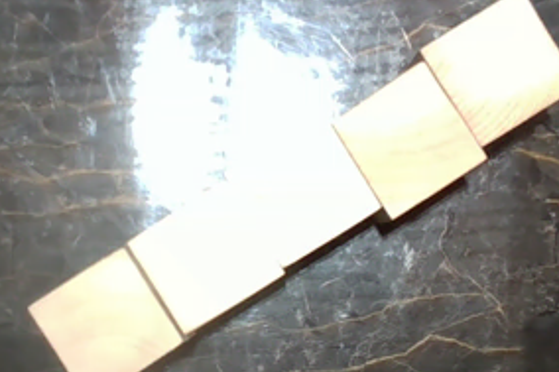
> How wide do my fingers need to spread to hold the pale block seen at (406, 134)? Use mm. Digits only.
46
